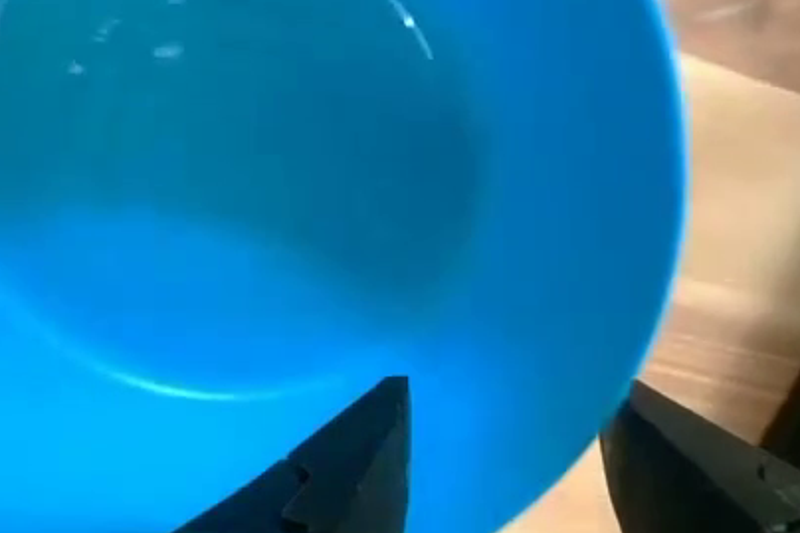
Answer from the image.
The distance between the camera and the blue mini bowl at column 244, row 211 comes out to 5 in.
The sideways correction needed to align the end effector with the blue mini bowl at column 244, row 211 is 2 in left.
